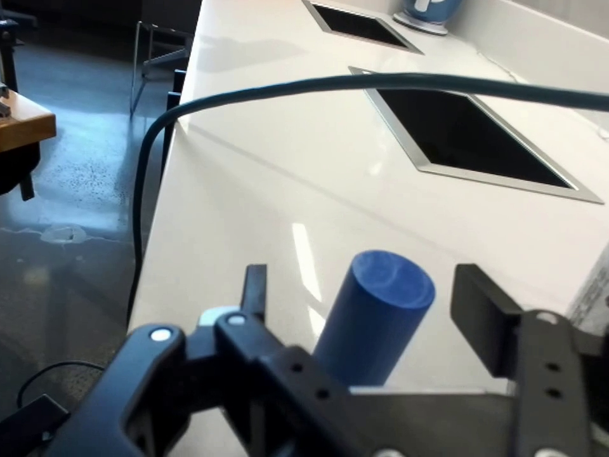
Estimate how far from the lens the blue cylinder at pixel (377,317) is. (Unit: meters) 0.139m.
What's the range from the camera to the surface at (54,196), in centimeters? Close to 147.1cm.
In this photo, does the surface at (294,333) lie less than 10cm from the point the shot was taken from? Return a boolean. False
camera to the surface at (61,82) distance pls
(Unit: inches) The camera is 85.2in from the surface at (61,82).
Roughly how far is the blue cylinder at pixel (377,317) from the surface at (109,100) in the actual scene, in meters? 2.295m
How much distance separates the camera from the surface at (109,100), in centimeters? 213.8cm, roughly.
